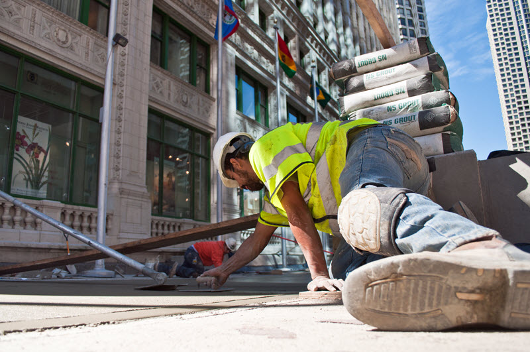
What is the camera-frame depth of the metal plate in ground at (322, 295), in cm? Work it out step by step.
Edges: (298, 295), (341, 295)
Actual size across the line of sight ≈ 23.3 cm
Apparent size = 341 − 298 = 43 px
Focal length ≈ 380 px
Depth = focal length × actual size ÷ apparent size = 380 × 23.3 ÷ 43 = 205.9 cm
